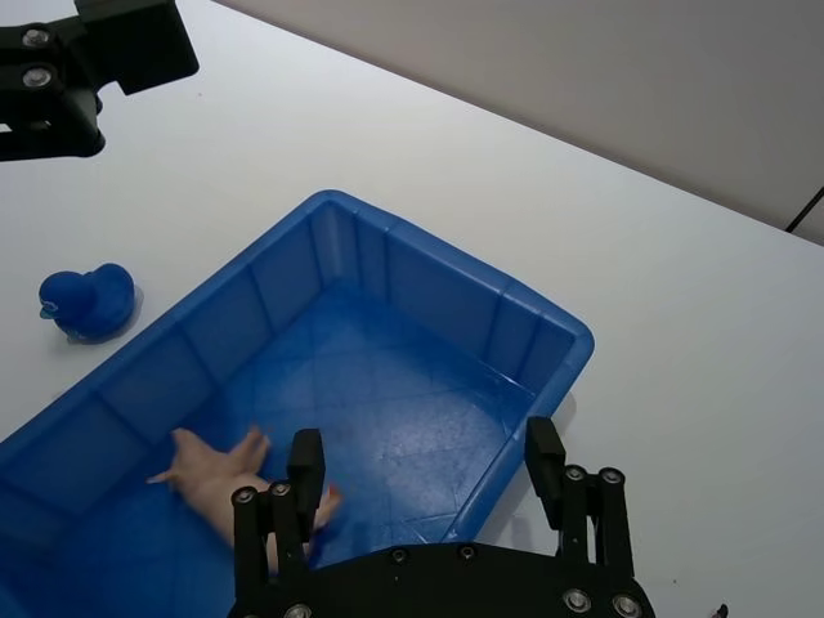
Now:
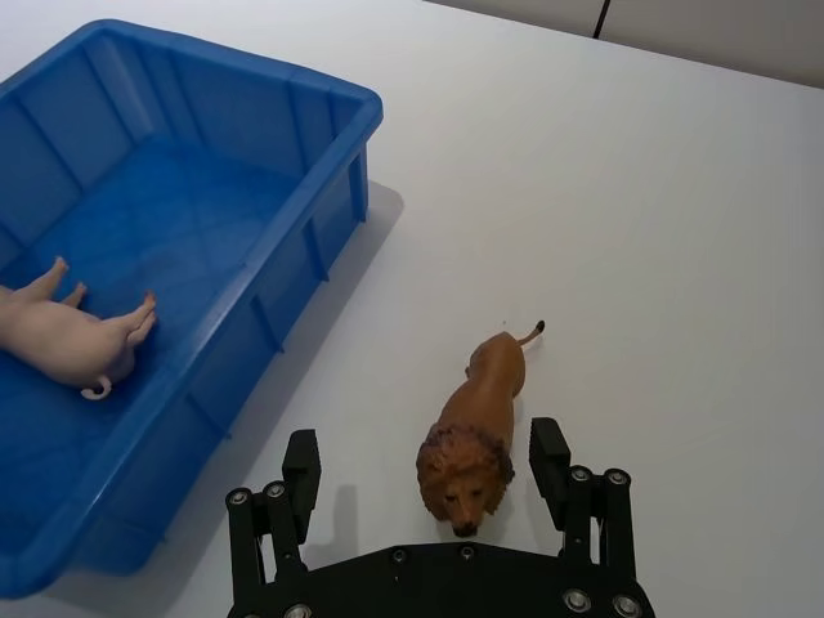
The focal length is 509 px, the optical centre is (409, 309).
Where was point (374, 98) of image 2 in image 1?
[587, 335]
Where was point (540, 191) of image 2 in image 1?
[720, 417]
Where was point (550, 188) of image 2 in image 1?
[732, 415]
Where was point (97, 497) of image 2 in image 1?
out of view
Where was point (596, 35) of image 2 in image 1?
[791, 228]
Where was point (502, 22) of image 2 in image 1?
[690, 196]
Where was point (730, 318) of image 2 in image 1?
out of view
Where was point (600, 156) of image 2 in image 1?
[791, 384]
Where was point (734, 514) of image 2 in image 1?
out of view
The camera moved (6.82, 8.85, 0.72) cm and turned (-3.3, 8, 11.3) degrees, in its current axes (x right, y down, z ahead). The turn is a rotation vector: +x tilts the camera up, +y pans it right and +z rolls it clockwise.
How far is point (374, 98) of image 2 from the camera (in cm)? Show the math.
Same point in image 1: (587, 335)
Lens distortion: small
Without the rotation = (587, 335) rotated by (3.3, -8, -11.3) degrees = (510, 278)
Parallax in y = 278 - 98 = 180 px
Pixels from centre = 278 - 309 = -31 px
Depth = (focal length * move down - pixels from centre * move ahead) / parallax = (509 * 8.85 - (-31) * 0.72) / 180 = (4504.65 - (-22.32)) / 180 = 4526.97 / 180 = 25.1 cm
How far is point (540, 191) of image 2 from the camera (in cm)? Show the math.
Same point in image 1: (720, 417)
Lens distortion: small
Without the rotation = (720, 417) rotated by (3.3, -8, -11.3) degrees = (639, 329)
Parallax in y = 329 - 191 = 138 px
Pixels from centre = 329 - 309 = 20 px
Depth = (focal length * move down - pixels from centre * move ahead) / parallax = (509 * 8.85 - 20 * 0.72) / 138 = (4504.65 - 14.4) / 138 = 4490.25 / 138 = 32.5 cm
